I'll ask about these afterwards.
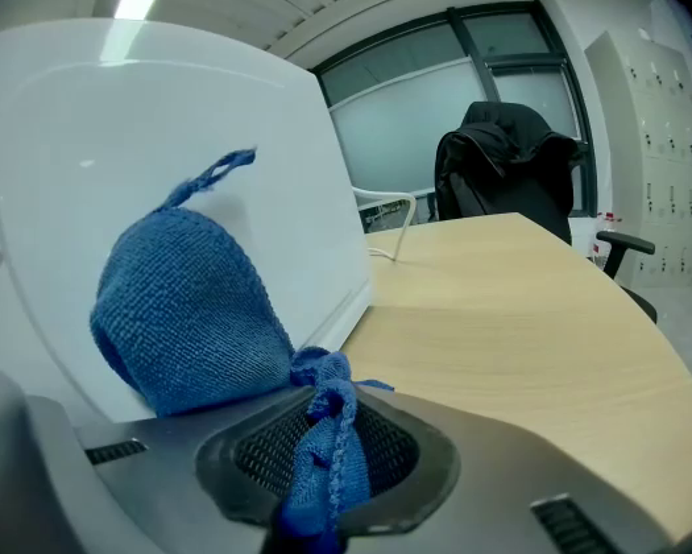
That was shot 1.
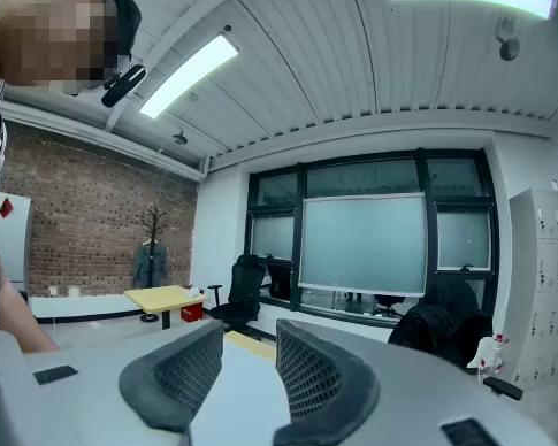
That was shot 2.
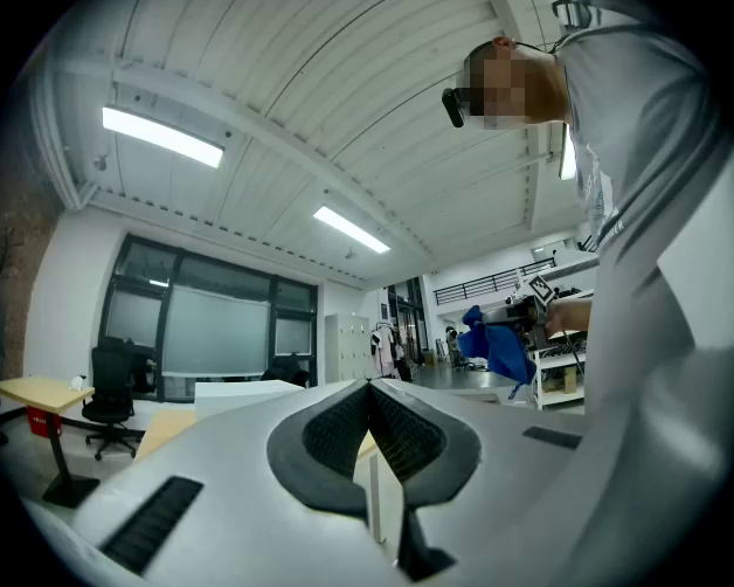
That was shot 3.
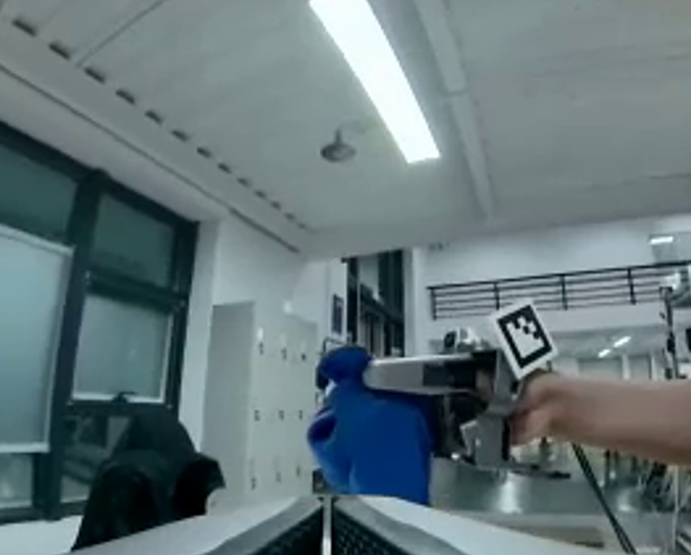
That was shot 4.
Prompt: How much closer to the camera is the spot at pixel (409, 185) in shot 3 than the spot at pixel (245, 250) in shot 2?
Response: 104.9 cm.

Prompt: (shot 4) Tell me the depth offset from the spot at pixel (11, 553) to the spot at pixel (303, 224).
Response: Approximately 283.4 cm.

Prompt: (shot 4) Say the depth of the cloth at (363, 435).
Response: Approximately 31.6 cm.

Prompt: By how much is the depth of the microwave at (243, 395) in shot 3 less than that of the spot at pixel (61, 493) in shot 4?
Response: 134.9 cm.

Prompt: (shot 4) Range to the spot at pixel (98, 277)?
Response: Approximately 239.0 cm.

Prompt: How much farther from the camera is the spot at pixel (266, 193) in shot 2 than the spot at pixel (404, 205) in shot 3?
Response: 94.1 cm.

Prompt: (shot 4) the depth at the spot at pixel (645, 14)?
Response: Approximately 153.5 cm.

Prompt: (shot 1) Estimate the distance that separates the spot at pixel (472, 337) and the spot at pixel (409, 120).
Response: Approximately 240.9 cm.

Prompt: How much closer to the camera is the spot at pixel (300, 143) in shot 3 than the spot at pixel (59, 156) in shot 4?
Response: 97.6 cm.

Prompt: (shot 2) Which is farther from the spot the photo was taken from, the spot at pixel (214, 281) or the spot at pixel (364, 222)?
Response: The spot at pixel (214, 281).

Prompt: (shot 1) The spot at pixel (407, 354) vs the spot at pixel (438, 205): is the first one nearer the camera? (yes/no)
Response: Yes.

